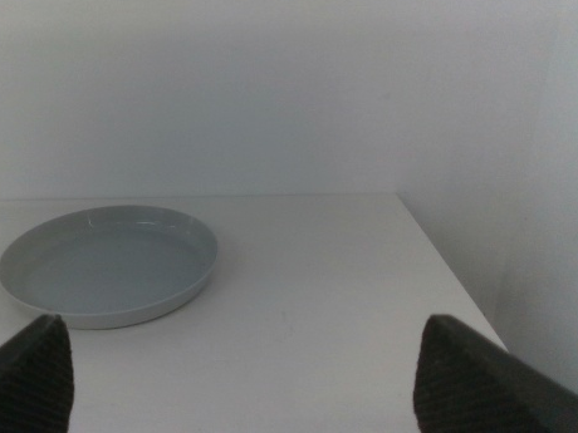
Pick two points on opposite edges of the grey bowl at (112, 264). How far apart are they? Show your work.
True size ≈ 18.3 cm
Edges: (0, 279), (217, 255)
Size in the image = √((217 - 0)² + (279 - 255)²) = 218 px
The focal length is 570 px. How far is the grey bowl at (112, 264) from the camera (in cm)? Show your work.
Distance from the camera = focal length · true size / size in the image = 570 · 18.3 / 218 = 47.8 cm
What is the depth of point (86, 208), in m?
0.630
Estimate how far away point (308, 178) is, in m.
0.646
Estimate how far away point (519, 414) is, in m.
0.083
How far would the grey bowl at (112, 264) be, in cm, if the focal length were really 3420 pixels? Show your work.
Distance from the camera = focal length · true size / size in the image = 3420 · 18.3 / 218 = 287.1 cm
